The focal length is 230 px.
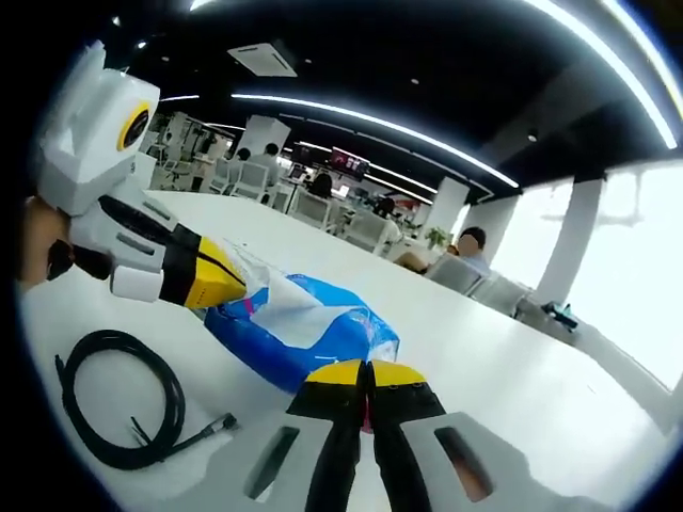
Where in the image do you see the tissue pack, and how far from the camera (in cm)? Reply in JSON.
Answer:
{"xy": [299, 331], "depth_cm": 13.5}

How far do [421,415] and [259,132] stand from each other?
20.241 feet

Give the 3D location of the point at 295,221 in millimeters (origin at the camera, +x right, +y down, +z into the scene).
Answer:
(-306, -178, 1004)

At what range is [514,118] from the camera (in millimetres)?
2229

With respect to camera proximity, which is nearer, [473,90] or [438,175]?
[473,90]

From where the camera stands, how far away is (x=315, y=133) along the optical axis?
512.6 cm

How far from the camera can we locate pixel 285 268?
45.8 centimetres

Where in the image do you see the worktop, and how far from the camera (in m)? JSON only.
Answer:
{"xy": [512, 373], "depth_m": 0.384}

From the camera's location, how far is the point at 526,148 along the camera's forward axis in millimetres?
2702

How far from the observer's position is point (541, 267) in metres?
2.434

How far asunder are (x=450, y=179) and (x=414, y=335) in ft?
18.861

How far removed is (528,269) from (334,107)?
4665 millimetres

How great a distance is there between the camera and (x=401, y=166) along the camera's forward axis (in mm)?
5365

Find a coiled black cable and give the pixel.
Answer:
[117,401]

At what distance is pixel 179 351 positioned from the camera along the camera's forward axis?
15.3 centimetres

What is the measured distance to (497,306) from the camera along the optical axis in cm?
215.3

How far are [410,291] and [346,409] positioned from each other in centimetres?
64.8

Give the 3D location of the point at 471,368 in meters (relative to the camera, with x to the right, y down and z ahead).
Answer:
(0.210, 0.208, 0.360)

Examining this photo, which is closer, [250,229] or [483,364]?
[483,364]

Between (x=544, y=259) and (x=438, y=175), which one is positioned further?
(x=438, y=175)
